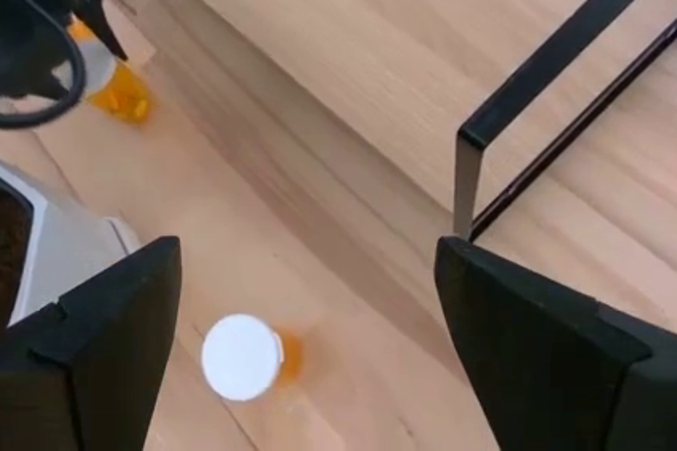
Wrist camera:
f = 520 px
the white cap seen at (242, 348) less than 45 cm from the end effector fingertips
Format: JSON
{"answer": true}
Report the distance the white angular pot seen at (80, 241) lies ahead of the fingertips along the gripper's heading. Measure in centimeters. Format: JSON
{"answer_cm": 17.6}
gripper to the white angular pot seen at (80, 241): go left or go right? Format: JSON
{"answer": "left"}
